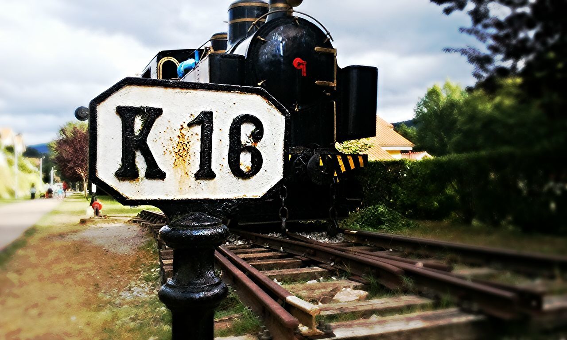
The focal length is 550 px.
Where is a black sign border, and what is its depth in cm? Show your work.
Pixel: (184, 202)
Edges: (90, 143), (285, 155)
Span in the image = sqrt((285 - 90)^2 + (155 - 143)^2) = 195 px
Real span ≈ 56.5 cm
Depth = focal length * real span / span in the image = 550 * 56.5 / 195 = 159.4 cm
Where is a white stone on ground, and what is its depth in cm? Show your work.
Pixel: (350, 295)
Edges: (333, 297), (367, 294)
Span in the image = sqrt((367 - 333)^2 + (297 - 294)^2) = 34 px
Real span ≈ 19.7 cm
Depth = focal length * real span / span in the image = 550 * 19.7 / 34 = 318.7 cm
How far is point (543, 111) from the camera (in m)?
0.88
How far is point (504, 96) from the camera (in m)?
0.91
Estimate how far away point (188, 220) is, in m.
1.64
